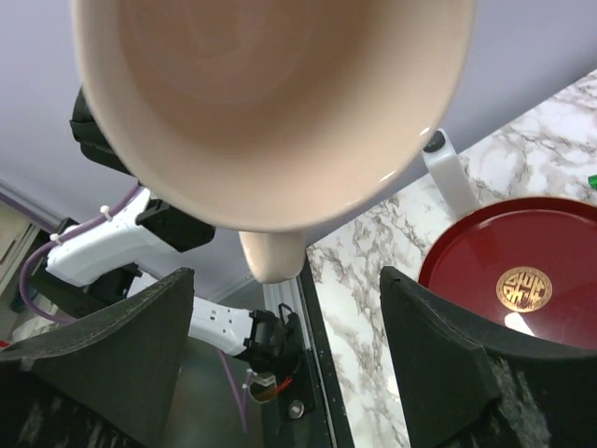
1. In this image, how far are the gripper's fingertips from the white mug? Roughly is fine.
6 cm
